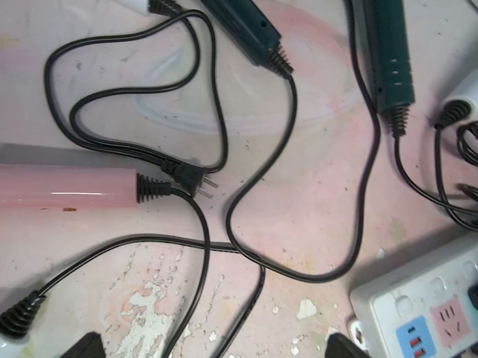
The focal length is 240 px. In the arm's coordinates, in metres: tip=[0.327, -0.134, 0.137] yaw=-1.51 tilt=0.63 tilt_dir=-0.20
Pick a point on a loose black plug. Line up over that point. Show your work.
Loose black plug: at (190, 182)
Where the gripper would land: (190, 278)
Gap right in the picture ~ -0.002 m
Gap up in the picture ~ 0.079 m
Picture right, in the arm's axes = (cos(yaw), sin(yaw)) = (cos(-1.51), sin(-1.51)) = (0.061, -0.998)
Picture up, in the arm's axes = (-sin(yaw), cos(yaw)) = (0.998, 0.061)
Move = gap right * picture right + gap up * picture up = -0.002 * (0.061, -0.998) + 0.079 * (0.998, 0.061) = (0.079, 0.007) m
Goal = tip + move = (0.327, -0.134) + (0.079, 0.007) = (0.406, -0.127) m
Length of the move = sqrt(0.079**2 + 0.007**2) = 0.079 m
Lined up before moving (within 0.02 m)? 0.079 >= 0.02, so no
